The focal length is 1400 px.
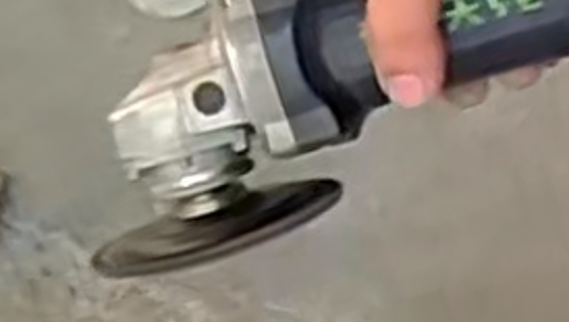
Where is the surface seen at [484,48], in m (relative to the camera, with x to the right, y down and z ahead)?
(0.070, -0.039, 0.488)

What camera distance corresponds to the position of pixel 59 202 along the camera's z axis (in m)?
1.516

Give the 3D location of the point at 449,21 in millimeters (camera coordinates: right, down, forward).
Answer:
(57, -48, 478)

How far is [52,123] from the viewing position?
61.52 inches

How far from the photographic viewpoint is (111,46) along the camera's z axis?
162.9 cm

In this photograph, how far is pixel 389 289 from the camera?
142.2 cm

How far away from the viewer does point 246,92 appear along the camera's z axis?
487 mm

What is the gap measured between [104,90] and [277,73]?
1122 mm

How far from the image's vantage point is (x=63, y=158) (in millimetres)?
1537

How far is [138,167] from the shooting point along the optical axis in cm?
50.7

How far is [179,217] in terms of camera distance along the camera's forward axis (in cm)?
52.0

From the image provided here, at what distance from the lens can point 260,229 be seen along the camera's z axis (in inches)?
19.37

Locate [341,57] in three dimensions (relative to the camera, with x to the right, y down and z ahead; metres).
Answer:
(0.020, -0.036, 0.488)

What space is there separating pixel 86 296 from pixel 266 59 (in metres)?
1.014
